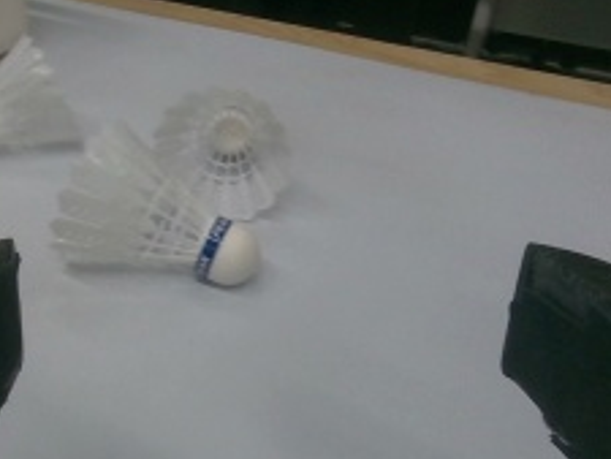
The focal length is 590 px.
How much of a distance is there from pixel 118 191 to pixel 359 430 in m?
0.122

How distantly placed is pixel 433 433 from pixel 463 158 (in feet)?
0.625

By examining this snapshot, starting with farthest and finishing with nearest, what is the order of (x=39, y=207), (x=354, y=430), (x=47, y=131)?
(x=47, y=131) > (x=39, y=207) > (x=354, y=430)

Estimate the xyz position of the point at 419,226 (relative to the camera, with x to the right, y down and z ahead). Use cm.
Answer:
(5.3, -0.1, 30.1)

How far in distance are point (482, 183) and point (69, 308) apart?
8.84 inches

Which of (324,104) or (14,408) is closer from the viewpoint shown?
(14,408)

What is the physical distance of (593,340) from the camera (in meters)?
0.082

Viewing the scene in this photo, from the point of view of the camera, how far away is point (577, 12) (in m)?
1.682

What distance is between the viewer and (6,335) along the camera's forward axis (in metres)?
0.081

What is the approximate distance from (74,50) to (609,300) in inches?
17.66

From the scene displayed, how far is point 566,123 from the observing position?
0.403m

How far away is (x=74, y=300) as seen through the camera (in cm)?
23.4

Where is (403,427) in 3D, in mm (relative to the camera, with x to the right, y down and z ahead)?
(32, 67, 207)

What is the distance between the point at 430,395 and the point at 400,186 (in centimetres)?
13.6

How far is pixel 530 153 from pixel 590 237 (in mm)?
77

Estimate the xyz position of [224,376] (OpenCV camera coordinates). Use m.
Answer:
(-0.030, 0.054, 0.213)

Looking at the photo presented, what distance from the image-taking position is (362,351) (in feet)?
0.762

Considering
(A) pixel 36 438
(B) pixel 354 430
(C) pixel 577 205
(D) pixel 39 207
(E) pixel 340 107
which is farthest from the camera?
(E) pixel 340 107

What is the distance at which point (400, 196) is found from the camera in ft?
1.051

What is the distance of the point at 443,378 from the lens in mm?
226

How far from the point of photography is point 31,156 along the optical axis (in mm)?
316

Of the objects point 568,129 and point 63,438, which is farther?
point 568,129

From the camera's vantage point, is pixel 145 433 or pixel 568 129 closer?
pixel 145 433
